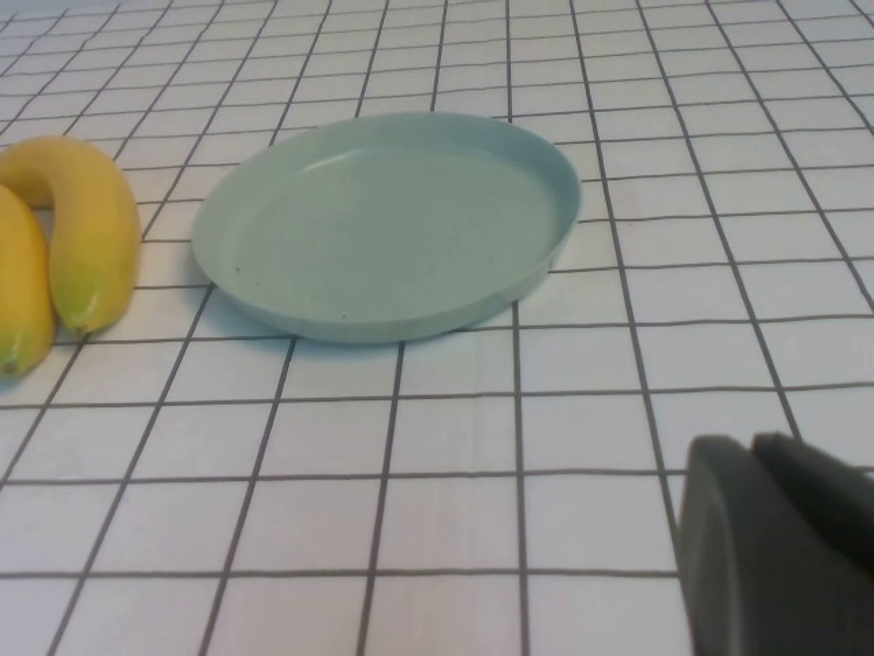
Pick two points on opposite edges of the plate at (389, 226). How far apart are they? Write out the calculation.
True size ≈ 18.4 cm
Edges: (193, 246), (577, 210)
Size in the image = √((577 - 193)² + (246 - 210)²) = 386 px
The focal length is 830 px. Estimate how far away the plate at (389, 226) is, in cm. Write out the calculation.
Depth = focal length · true size / size in the image = 830 · 18.4 / 386 = 39.6 cm
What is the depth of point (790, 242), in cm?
38.7
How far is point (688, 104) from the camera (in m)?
0.503
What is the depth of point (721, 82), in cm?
52.2
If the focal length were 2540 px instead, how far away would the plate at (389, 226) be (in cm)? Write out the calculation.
Depth = focal length · true size / size in the image = 2540 · 18.4 / 386 = 121.1 cm
